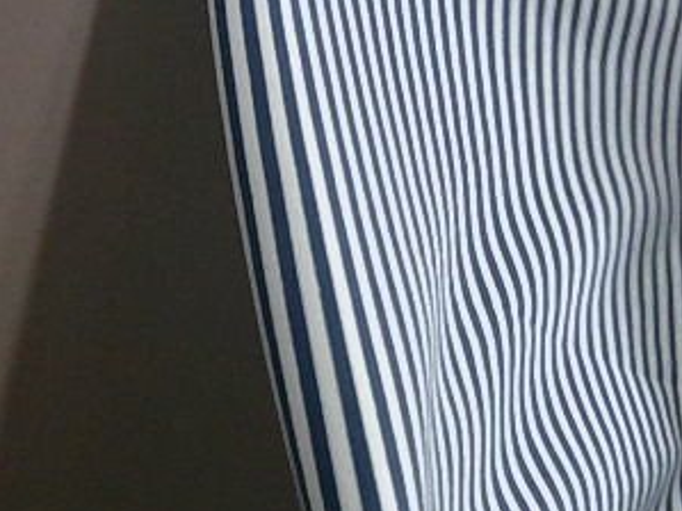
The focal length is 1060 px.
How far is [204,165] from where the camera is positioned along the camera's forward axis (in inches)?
11.18

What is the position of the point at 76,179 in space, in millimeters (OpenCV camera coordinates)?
(-68, -20, 273)

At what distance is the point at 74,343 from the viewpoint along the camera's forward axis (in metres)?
0.27

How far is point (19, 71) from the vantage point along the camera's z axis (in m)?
0.27

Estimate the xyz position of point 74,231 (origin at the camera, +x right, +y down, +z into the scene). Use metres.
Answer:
(-0.068, -0.006, 0.271)

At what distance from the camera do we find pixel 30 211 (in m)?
0.27

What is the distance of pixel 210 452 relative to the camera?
275mm

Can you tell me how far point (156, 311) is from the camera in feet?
0.90

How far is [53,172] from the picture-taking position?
272 millimetres

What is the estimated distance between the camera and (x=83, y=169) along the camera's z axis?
0.900 ft

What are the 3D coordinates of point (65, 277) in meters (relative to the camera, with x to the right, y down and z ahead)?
(-0.070, 0.005, 0.268)

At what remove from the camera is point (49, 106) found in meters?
0.27
